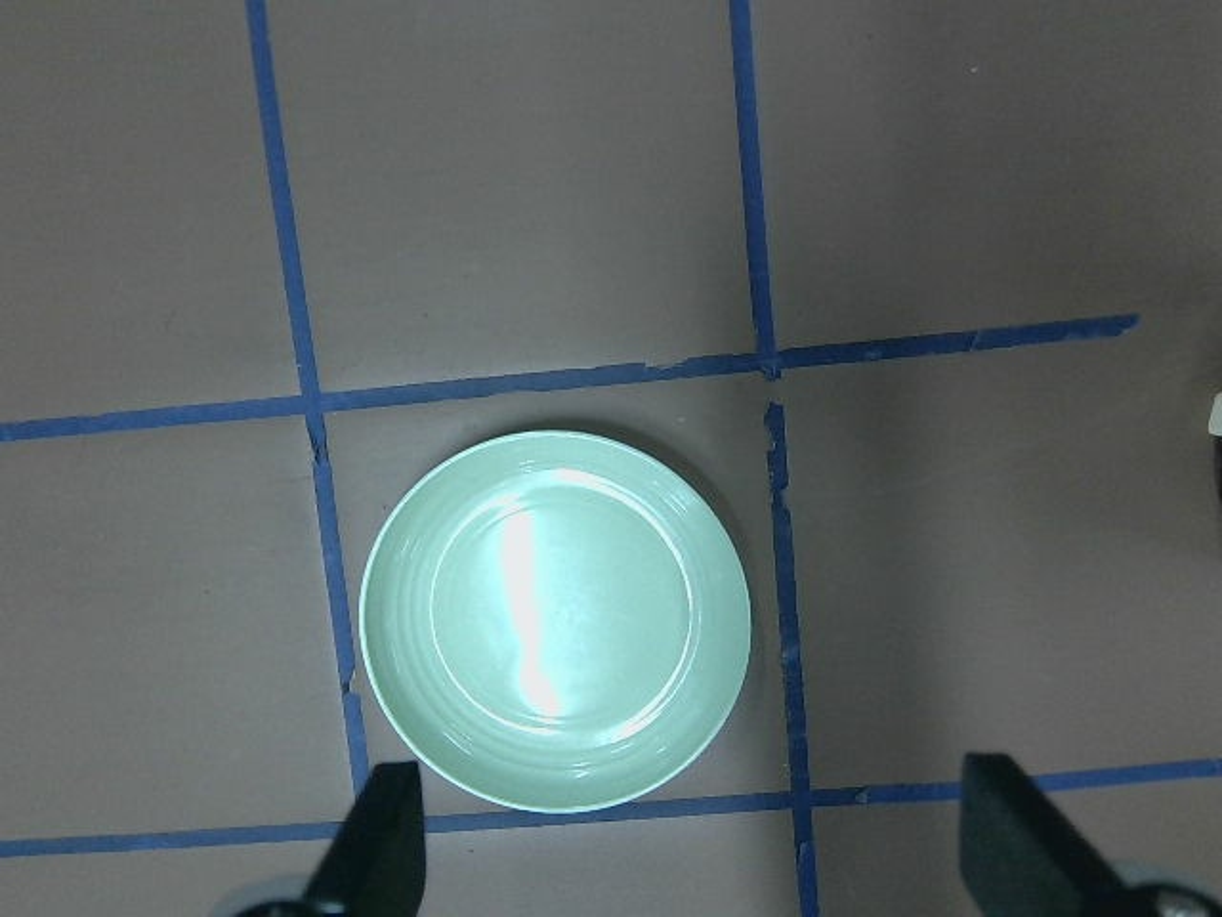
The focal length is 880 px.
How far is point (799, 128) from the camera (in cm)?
44.7
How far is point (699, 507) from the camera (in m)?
0.465
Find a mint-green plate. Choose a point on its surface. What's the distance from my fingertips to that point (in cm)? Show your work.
Where the fingertips would meet: pixel (684, 778), depth: about 16.0 cm
Mint-green plate: pixel (554, 621), depth: about 48.1 cm
Forward = object depth - fingertip depth = 48.1 - 16.0 = 32.1 cm
Right of the fingertips: about -4.7 cm
Down from the fingertips: about 3.1 cm
Total distance = sqrt(forward^2 + right^2 + down^2) = sqrt(32.1^2 + (-4.7)^2 + 3.1^2) = 32.6 cm
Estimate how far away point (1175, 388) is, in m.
0.455
